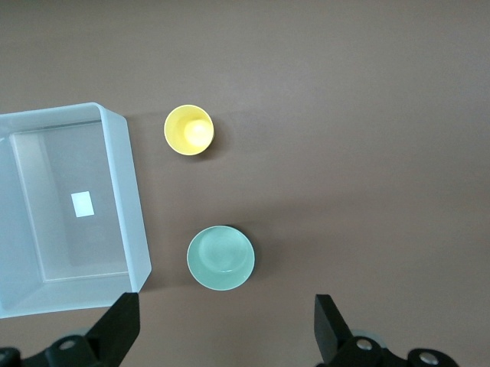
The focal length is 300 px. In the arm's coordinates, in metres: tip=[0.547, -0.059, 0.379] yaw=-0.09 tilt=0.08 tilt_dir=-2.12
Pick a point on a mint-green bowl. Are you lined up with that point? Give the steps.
Mint-green bowl: at (220, 252)
Spot straight below the gripper: (249, 186)
Offset right in the picture: about -0.060 m
Offset up in the picture: about -0.130 m
Picture right, in the arm's axes = (cos(yaw), sin(yaw)) = (cos(-0.09), sin(-0.09)) = (0.996, -0.090)
Picture up, in the arm's axes = (-sin(yaw), cos(yaw)) = (0.090, 0.996)
Move = offset right * picture right + offset up * picture up = -0.060 * (0.996, -0.090) + (-0.130) * (0.090, 0.996) = (-0.071, -0.124) m
Goal = tip + move = (0.547, -0.059) + (-0.071, -0.124) = (0.476, -0.183) m
Distance to move = sqrt((-0.071)^2 + (-0.124)^2) = 0.143 m
Lined up (within 0.02 m)? 0.143 >= 0.02, so no
